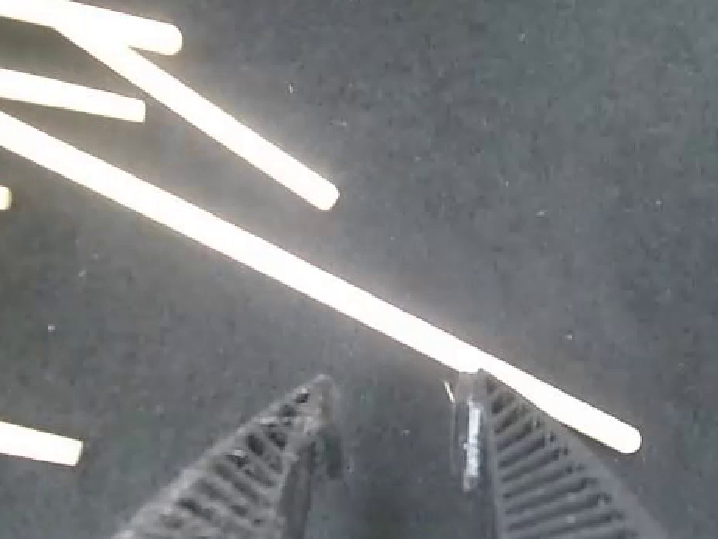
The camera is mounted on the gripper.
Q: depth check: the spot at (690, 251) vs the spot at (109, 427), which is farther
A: I think the spot at (690, 251).
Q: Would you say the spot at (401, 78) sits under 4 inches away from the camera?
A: no
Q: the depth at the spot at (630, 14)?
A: 6.9 inches, roughly.
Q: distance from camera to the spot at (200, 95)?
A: The camera is 6.3 inches from the spot at (200, 95).
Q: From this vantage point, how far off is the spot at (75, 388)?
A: I'd say 5.6 inches.
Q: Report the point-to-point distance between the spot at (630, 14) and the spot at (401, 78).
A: approx 2.4 inches
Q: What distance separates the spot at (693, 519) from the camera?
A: Somewhere near 5.9 inches.
